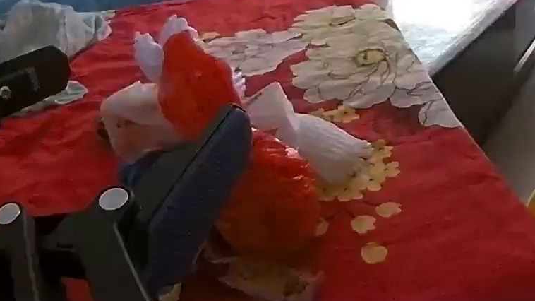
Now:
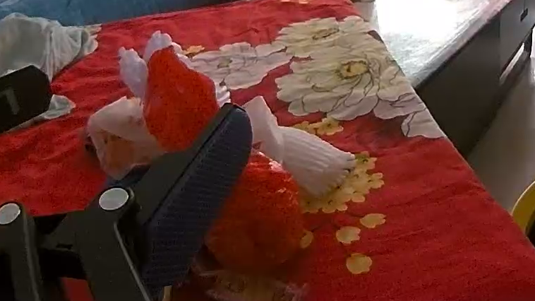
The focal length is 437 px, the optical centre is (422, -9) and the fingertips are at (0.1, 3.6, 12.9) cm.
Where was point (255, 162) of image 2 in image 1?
[272, 148]
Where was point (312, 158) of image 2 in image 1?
[328, 145]
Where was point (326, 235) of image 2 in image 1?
[341, 223]
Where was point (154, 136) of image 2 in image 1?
[169, 120]
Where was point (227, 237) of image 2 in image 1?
[242, 224]
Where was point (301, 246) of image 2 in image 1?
[316, 234]
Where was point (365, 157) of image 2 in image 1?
[381, 145]
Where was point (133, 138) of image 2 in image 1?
[147, 122]
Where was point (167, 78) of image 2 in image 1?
[183, 63]
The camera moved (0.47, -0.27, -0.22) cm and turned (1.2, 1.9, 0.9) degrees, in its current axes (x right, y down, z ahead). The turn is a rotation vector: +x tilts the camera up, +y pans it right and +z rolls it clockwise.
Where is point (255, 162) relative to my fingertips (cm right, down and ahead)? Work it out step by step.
Same point in image 1: (272, 148)
Lens distortion: too large to triangulate
Estimated depth ≈ 22.9 cm
Right of the camera ≈ -9.9 cm
Down from the camera ≈ 10.1 cm
From the fingertips = (right, down, depth) - fingertips = (-9.9, 10.1, 22.9) - (0.1, 3.6, 12.9) = (-10.0, 6.5, 10.0) cm
Between the fingers? no
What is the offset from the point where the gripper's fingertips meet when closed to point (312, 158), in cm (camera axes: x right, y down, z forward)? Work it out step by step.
Same point in image 1: (328, 145)
Lens distortion: too large to triangulate
Estimated depth ≈ 30.7 cm
Right of the camera ≈ -8.4 cm
Down from the camera ≈ 12.7 cm
From the fingertips = (right, down, depth) - fingertips = (-8.4, 12.7, 30.7) - (0.1, 3.6, 12.9) = (-8.5, 9.1, 17.8) cm
Between the fingers? no
